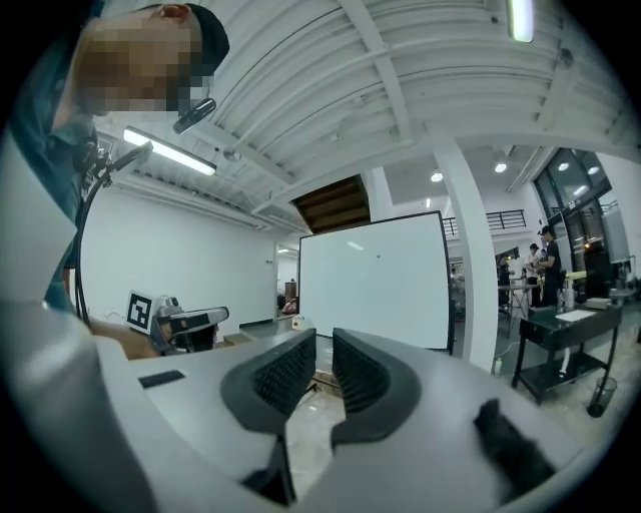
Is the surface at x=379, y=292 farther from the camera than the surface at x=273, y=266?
No
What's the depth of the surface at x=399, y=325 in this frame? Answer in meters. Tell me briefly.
0.87 m or so.
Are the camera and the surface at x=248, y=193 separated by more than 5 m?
No
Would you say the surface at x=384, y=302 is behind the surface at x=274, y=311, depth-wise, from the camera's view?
No
